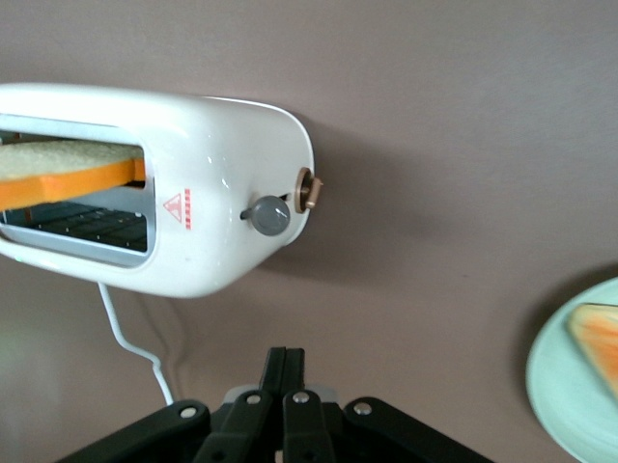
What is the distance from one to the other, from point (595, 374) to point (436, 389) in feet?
0.44

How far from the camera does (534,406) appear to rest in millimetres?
323

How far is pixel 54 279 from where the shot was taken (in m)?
0.49

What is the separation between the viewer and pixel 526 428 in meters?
0.35

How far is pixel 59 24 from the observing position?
1.284ft

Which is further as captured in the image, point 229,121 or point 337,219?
point 337,219

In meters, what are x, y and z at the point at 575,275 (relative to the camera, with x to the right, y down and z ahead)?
(0.218, 0.036, 0.307)

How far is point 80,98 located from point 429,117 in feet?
0.83

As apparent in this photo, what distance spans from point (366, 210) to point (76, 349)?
448 mm

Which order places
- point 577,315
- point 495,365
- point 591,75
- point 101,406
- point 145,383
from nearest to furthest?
1. point 591,75
2. point 577,315
3. point 495,365
4. point 145,383
5. point 101,406

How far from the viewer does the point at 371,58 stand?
0.31 metres

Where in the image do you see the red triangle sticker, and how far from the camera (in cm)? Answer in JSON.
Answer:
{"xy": [177, 208], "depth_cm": 21.4}

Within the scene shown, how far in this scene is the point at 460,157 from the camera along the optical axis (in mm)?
310

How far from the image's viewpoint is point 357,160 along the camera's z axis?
1.100ft

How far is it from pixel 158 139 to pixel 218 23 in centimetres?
19.5

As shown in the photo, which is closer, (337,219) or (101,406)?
(337,219)

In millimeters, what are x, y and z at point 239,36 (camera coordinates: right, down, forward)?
(-67, -179, 338)

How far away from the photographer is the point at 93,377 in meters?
0.51

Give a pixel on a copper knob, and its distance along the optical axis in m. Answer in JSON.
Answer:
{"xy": [307, 188], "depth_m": 0.312}
